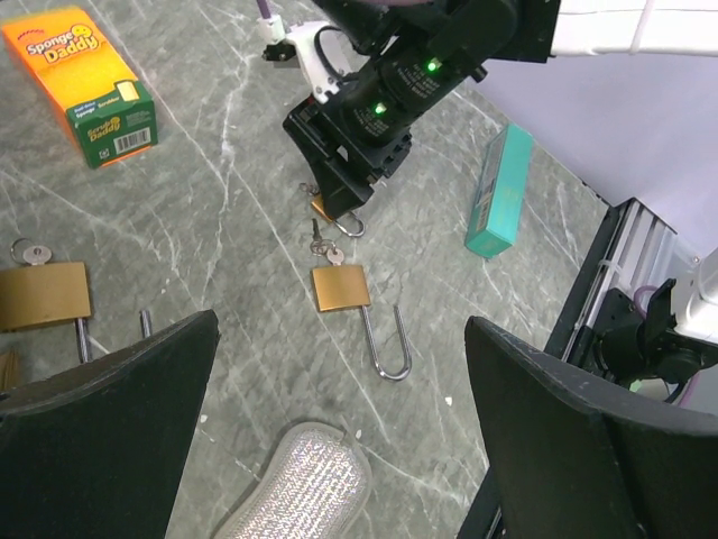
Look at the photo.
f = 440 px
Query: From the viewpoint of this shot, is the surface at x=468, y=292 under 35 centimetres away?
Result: no
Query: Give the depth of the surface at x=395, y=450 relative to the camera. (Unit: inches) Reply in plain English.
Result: Relative to the camera, the surface at x=395, y=450 sits at a depth of 16.7 inches.
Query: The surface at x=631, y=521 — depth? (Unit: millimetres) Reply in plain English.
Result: Seen from the camera, the surface at x=631, y=521 lies at a depth of 63 millimetres.
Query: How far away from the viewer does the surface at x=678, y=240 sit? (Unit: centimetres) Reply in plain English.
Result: The distance from the camera to the surface at x=678, y=240 is 69.7 centimetres.
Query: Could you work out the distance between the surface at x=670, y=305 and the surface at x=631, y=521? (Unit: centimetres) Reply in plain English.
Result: The actual distance between the surface at x=670, y=305 and the surface at x=631, y=521 is close to 46.7 centimetres.
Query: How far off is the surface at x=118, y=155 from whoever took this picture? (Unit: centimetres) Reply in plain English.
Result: The surface at x=118, y=155 sits 43.0 centimetres from the camera.
